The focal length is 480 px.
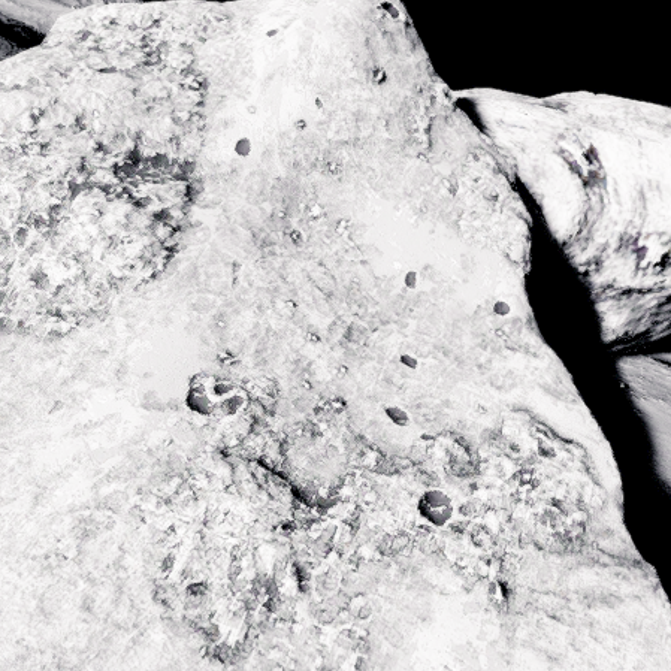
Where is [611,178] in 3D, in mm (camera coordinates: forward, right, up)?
(3227, 1953, 1104)

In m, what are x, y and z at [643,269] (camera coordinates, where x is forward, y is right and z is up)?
(3.44, 2.33, 0.50)

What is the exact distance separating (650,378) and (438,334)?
3432 millimetres

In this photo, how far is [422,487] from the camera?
58.1 inches

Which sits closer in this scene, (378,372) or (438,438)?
(438,438)

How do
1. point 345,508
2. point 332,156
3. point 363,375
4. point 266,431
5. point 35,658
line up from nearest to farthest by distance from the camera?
point 35,658 → point 345,508 → point 266,431 → point 363,375 → point 332,156

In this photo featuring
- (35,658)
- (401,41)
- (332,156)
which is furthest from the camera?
(401,41)

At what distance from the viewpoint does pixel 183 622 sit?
4.10 ft

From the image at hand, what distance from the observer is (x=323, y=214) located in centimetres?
215

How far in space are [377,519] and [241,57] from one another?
2037mm

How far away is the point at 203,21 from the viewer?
92.3 inches

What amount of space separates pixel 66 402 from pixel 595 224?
3281 millimetres

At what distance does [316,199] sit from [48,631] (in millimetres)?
1739

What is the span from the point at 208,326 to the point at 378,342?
67 cm

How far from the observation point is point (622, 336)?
406 centimetres

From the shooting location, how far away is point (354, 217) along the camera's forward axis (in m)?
2.16

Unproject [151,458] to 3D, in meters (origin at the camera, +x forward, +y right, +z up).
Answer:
(1.46, -0.54, -0.36)

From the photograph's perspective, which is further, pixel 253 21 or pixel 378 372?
pixel 253 21

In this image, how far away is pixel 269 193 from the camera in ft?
6.99

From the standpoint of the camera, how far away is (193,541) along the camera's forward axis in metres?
1.35

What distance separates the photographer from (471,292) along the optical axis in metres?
2.09

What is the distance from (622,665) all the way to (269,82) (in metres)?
2.37

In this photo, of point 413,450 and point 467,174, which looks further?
point 467,174
